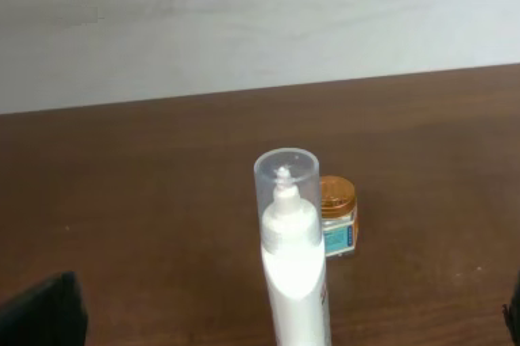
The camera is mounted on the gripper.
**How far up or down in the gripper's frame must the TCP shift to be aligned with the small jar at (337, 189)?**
101 millimetres down

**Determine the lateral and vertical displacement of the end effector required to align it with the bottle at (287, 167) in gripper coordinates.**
5 millimetres left / 24 millimetres down

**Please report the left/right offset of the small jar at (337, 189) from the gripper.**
26 millimetres right

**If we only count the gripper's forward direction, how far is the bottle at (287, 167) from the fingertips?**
95 millimetres

